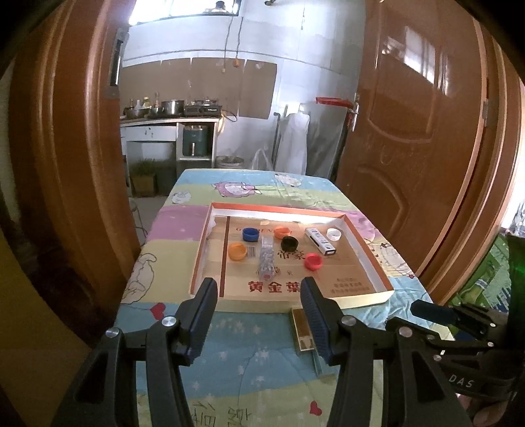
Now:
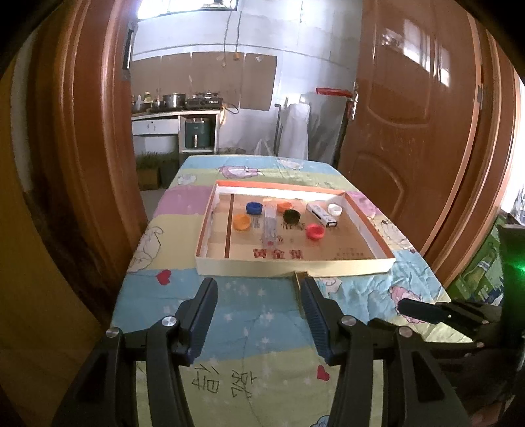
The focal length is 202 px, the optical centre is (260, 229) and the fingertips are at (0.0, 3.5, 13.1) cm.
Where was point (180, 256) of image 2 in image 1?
[175, 288]
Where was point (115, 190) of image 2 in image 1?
[102, 211]
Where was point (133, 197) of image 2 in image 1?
[123, 218]
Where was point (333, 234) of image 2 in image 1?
[331, 263]
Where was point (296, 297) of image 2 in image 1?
[291, 334]
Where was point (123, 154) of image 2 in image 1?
[110, 170]
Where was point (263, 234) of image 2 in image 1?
[259, 266]
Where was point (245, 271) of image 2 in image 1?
[241, 307]
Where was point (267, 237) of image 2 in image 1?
[264, 270]
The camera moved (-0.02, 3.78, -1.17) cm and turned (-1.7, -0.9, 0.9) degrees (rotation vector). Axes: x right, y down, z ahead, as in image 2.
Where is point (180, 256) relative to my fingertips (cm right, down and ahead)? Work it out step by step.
Match in image 1: (175, 288)
Lens distortion: too large to triangulate
Depth by eye ≈ 27.1 cm
Right of the camera ≈ -11.3 cm
Down from the camera ≈ 3.8 cm
From the fingertips = (right, down, depth) − fingertips = (-11.3, 3.8, 27.1) − (0.0, 3.5, 13.1) = (-11.3, 0.3, 14.0) cm
Between the fingers? no
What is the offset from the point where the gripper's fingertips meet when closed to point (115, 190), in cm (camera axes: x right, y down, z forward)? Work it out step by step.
Match in image 1: (102, 211)
Lens distortion: too large to triangulate
Depth by eye ≈ 21.5 cm
Right of the camera ≈ -19.4 cm
Down from the camera ≈ -5.3 cm
From the fingertips = (right, down, depth) − fingertips = (-19.4, -5.3, 21.5) − (0.0, 3.5, 13.1) = (-19.4, -8.8, 8.4) cm
Between the fingers? no
